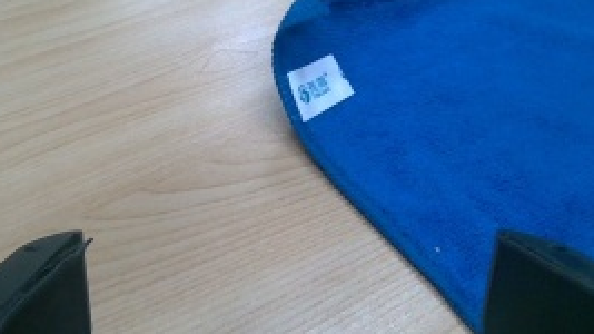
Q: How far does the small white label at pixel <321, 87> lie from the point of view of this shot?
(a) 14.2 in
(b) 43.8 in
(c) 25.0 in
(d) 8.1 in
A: (d) 8.1 in
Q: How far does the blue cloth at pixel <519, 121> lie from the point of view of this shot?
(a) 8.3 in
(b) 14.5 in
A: (a) 8.3 in
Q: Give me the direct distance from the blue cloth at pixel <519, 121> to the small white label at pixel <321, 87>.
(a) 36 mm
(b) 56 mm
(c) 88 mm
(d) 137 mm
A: (c) 88 mm
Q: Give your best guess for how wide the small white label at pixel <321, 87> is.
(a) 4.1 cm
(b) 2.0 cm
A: (b) 2.0 cm
